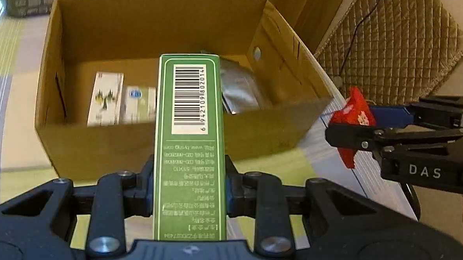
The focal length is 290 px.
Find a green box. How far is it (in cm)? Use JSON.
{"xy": [188, 170], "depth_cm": 11.7}
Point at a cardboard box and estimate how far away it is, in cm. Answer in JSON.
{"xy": [108, 34], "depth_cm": 43.5}
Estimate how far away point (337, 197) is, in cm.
8.2
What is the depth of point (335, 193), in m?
0.083
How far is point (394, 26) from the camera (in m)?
0.741
